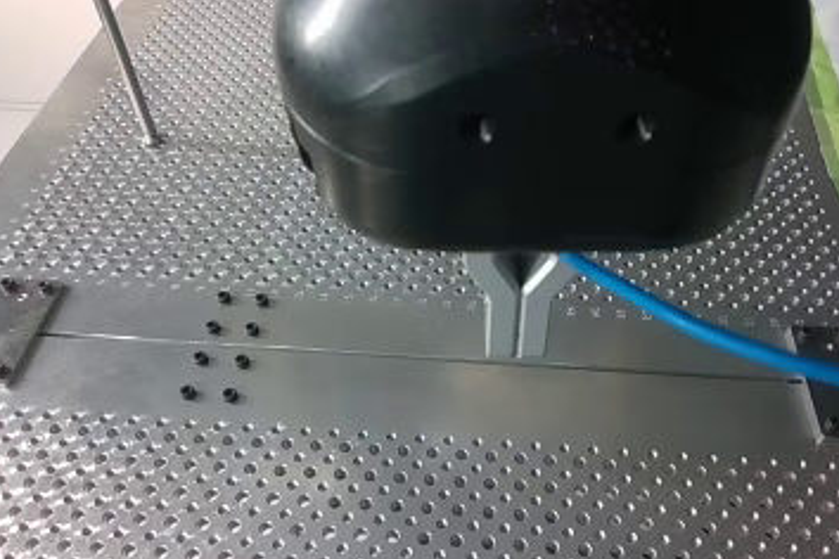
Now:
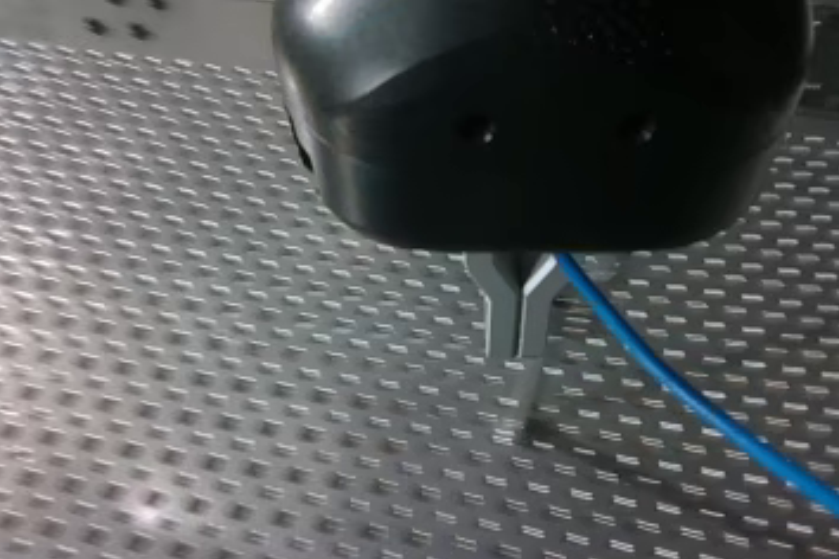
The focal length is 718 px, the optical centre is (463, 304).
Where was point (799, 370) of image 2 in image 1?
out of view
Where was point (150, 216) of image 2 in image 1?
out of view
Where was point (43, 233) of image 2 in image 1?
out of view
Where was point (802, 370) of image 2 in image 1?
out of view
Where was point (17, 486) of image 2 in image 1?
out of view
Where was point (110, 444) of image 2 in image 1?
out of view
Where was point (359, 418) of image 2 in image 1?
out of view
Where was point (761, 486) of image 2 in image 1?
out of view
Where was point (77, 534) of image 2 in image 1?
out of view
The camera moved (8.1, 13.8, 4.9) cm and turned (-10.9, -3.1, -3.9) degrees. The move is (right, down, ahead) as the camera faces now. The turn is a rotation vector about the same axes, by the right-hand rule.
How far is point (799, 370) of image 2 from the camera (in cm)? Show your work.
Match in image 1: out of view, so can't triangulate
Estimated depth ≈ 36.5 cm
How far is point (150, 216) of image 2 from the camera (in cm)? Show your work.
Match in image 1: out of view, so can't triangulate
Estimated depth ≈ 40.5 cm
